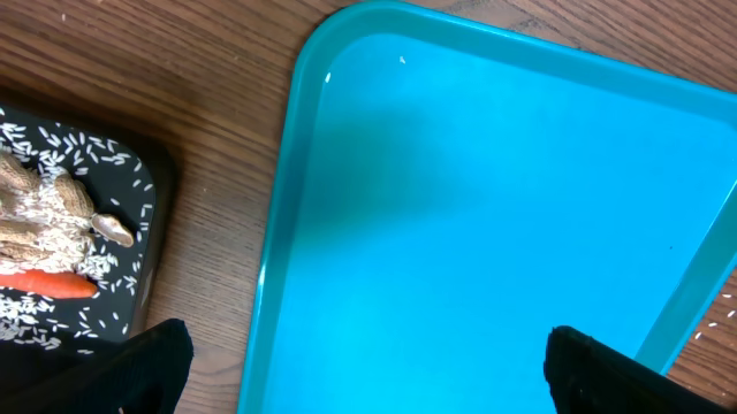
How distant is the point at (x=66, y=150) from the point at (x=405, y=243)? [m] Number only.
0.208
How distant is the point at (x=694, y=359) from the point at (x=331, y=380)? [m] Number only.
0.289
How distant is the point at (x=340, y=47) from the point at (x=342, y=198)? [m] Number only.
0.086
The point at (x=405, y=243) is it farther from camera than the point at (x=694, y=359)?
no
